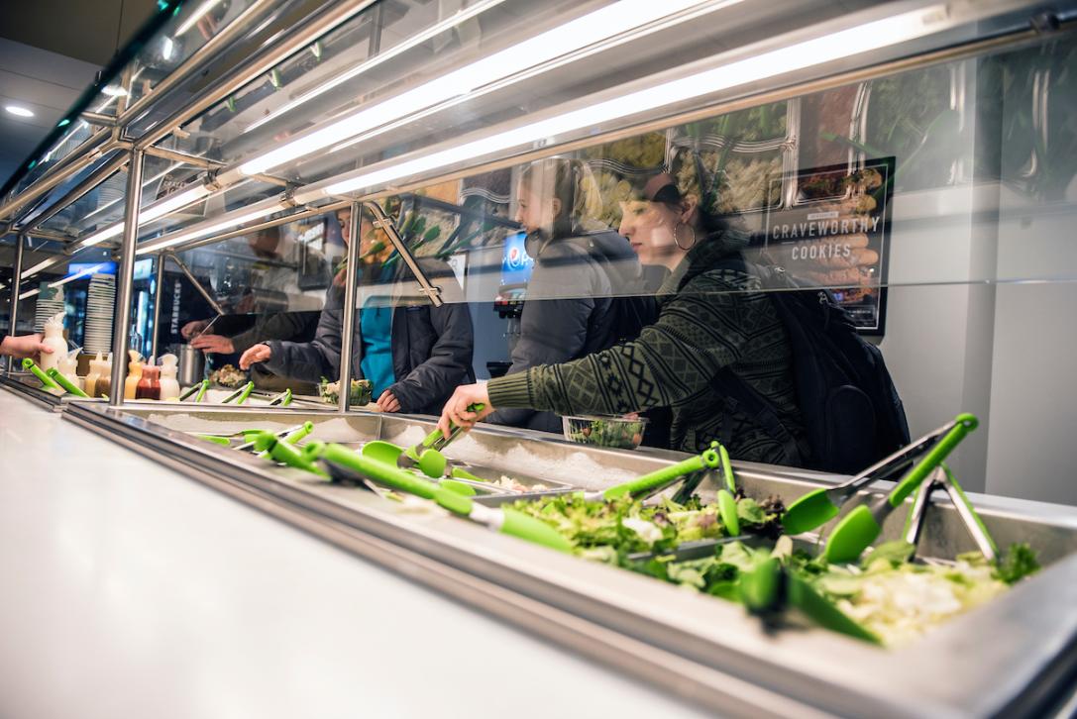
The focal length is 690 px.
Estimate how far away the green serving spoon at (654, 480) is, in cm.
102.1
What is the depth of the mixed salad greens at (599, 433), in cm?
138.9
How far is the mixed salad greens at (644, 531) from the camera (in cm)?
87.6
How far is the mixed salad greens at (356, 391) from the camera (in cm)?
234.2
